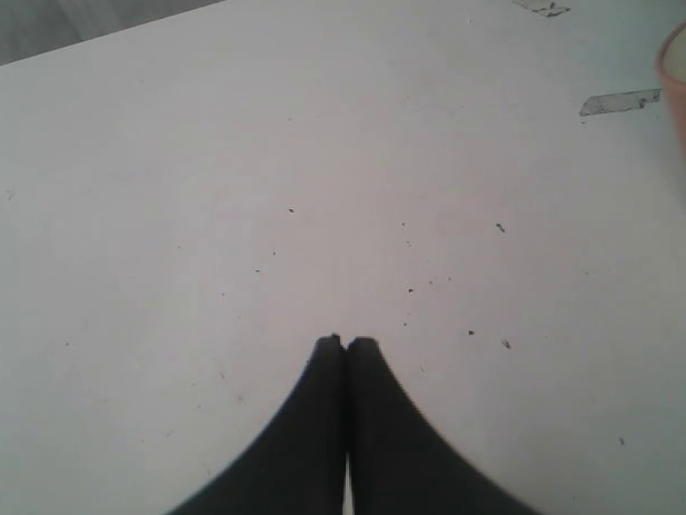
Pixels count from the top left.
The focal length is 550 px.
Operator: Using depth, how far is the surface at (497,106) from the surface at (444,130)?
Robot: 4.7 cm
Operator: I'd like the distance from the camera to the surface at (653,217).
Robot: 31.5 cm
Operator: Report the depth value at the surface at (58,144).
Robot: 51.1 cm
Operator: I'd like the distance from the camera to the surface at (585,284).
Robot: 29.2 cm
